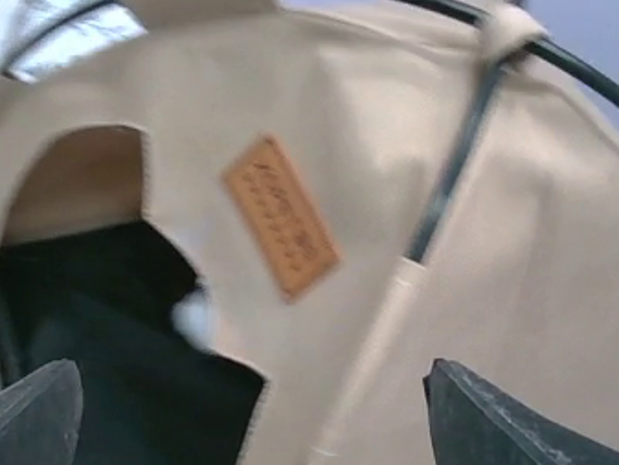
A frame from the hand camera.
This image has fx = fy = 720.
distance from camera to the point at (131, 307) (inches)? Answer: 20.3 inches
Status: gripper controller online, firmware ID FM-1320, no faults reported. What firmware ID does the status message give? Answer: The firmware ID is FM-1320.
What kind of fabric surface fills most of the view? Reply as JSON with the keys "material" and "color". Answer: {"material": "fabric", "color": "beige"}
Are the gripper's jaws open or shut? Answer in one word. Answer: Open
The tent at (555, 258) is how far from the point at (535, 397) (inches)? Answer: 2.3 inches
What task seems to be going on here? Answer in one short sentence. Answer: The gripper seems to be reaching toward a beige fabric structure held up by dark poles, though the exact task is unclear.
